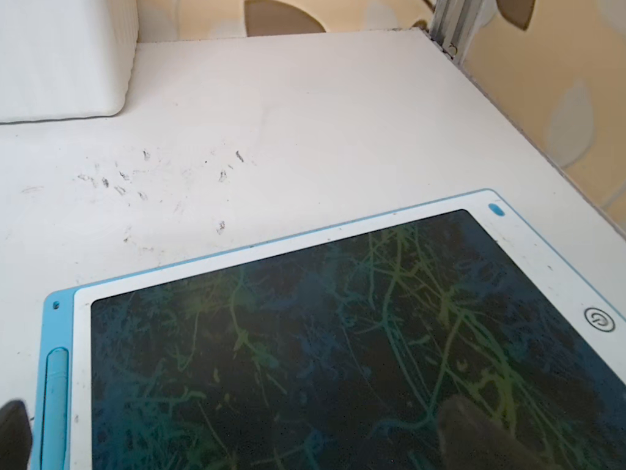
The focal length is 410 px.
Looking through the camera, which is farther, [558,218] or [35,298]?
[558,218]

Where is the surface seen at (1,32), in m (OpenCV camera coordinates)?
(-0.202, -0.123, 0.222)

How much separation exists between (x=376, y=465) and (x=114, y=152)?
25.1 centimetres

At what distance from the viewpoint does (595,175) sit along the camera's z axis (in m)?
0.40

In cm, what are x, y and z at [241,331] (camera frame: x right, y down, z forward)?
(-3.8, 4.6, 21.3)

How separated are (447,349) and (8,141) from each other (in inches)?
12.99

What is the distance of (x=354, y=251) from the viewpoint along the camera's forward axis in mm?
262

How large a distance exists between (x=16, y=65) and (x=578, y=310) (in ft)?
1.22

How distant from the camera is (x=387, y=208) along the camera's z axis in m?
0.29

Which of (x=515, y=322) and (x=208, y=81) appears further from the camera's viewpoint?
(x=208, y=81)

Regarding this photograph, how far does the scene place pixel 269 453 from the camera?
180 mm

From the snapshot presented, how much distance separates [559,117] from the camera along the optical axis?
0.43 m

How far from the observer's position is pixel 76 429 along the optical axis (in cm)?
17.0

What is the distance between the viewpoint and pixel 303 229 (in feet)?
0.88

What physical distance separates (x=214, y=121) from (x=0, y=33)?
0.549ft

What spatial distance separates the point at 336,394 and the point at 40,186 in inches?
9.06

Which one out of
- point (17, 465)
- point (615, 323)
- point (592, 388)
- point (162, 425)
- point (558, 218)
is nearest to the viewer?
point (17, 465)

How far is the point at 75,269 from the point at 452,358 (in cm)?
20.7

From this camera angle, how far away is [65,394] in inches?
6.98

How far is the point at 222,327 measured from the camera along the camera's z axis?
21.2 centimetres

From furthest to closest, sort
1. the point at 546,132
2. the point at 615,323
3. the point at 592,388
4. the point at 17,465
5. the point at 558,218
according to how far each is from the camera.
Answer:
the point at 546,132
the point at 558,218
the point at 615,323
the point at 592,388
the point at 17,465

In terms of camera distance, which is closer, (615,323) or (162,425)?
(162,425)

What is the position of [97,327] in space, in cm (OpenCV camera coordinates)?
(-11.2, 4.5, 19.9)
